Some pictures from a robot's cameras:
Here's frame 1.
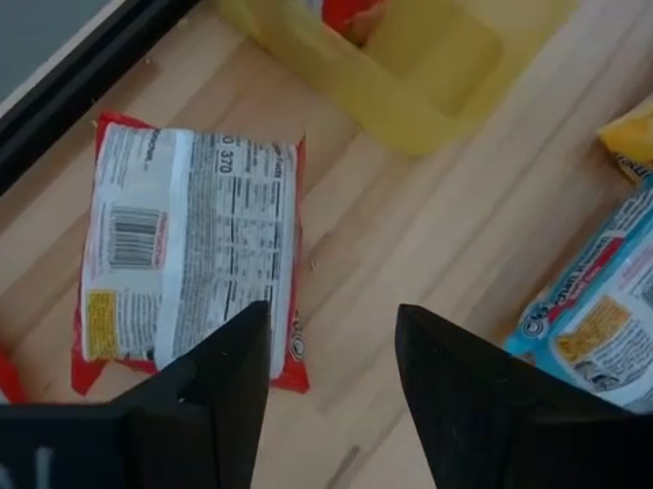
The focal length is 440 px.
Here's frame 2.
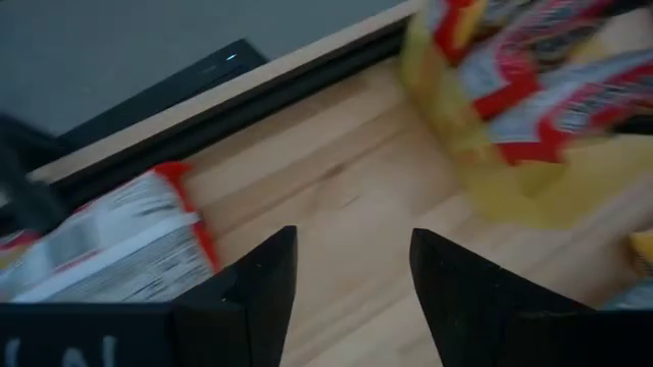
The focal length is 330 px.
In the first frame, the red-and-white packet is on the left.
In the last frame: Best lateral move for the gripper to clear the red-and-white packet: left.
